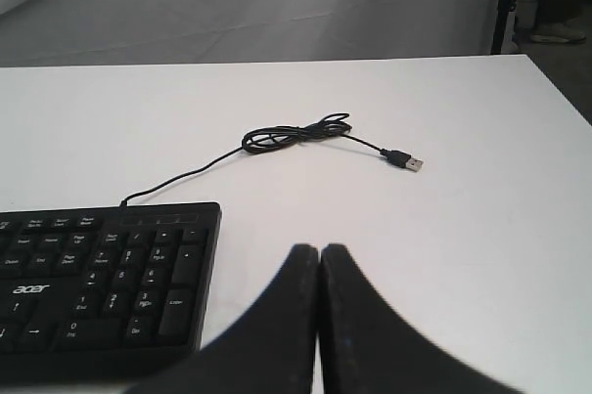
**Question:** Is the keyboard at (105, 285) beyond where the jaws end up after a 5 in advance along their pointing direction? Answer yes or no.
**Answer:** Yes

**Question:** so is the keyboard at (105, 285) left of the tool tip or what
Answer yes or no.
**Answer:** Yes

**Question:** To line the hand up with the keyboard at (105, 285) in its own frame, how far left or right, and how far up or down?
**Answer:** Left by 5.3 in and down by 4.2 in

